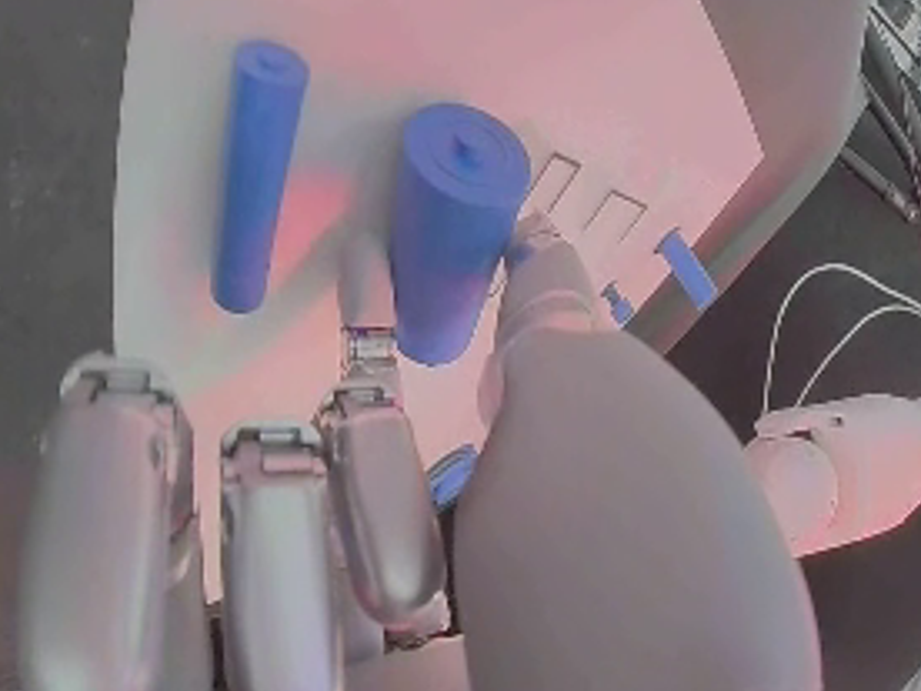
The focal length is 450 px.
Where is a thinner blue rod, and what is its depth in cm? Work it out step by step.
Location: (258, 171)
Edges: (224, 307), (275, 45)
Apparent size = sqrt((275 - 224)**2 + (307 - 45)**2) = 267 px
Real size ~ 4.9 cm
Distance from the camera = focal length * real size / apparent size = 450 * 4.9 / 267 = 8.3 cm
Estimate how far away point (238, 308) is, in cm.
10.0
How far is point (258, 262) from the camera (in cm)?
9.4
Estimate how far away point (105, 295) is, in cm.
9.3
